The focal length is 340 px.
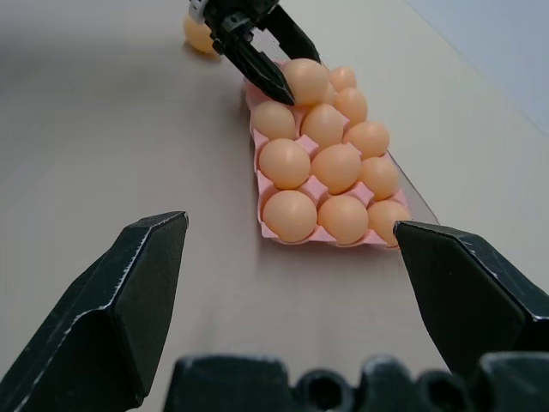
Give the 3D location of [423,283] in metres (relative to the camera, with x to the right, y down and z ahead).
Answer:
(0.040, 0.020, 0.088)

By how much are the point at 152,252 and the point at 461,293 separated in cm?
6.6

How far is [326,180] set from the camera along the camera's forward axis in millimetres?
284

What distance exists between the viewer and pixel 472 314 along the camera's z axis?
6.8cm

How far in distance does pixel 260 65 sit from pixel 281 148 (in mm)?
80

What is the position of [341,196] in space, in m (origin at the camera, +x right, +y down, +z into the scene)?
(0.057, -0.006, 0.270)

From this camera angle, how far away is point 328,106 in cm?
32.4

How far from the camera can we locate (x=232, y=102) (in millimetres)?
359

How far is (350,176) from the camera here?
0.28 meters

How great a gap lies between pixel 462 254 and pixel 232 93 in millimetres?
336

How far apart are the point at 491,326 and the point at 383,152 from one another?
28.6cm

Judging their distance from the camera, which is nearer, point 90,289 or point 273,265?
point 90,289

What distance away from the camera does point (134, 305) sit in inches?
2.48

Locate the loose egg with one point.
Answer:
[199, 35]

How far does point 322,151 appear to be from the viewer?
0.30 meters

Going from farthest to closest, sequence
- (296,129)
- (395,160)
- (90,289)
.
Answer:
1. (395,160)
2. (296,129)
3. (90,289)

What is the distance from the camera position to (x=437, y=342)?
0.08 meters
